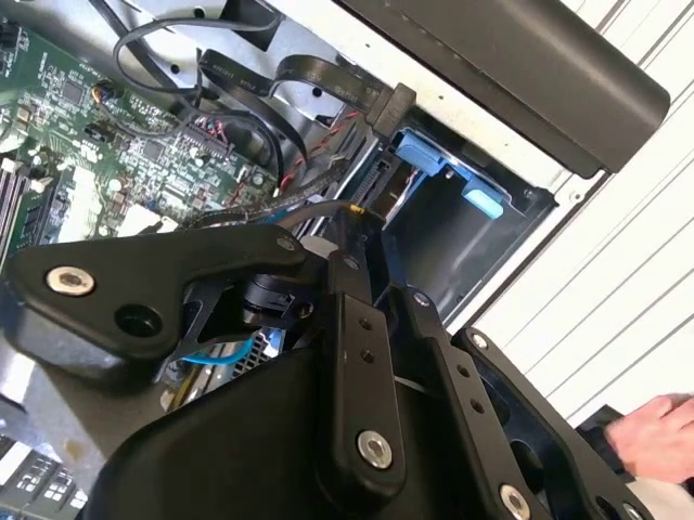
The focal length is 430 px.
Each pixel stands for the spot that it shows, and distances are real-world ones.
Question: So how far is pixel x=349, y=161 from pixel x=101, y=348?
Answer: Roughly 15.3 centimetres in a straight line.

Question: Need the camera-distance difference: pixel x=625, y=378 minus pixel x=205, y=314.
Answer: Roughly 30.2 centimetres farther from the camera.

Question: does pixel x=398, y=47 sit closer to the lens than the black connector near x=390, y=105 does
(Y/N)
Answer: N.

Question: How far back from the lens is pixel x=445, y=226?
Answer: Roughly 23.8 centimetres from the viewpoint.

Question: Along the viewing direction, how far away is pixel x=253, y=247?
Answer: 10.3 centimetres or so.

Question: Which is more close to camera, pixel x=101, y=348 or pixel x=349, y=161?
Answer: Pixel x=101, y=348 is closer to the camera.

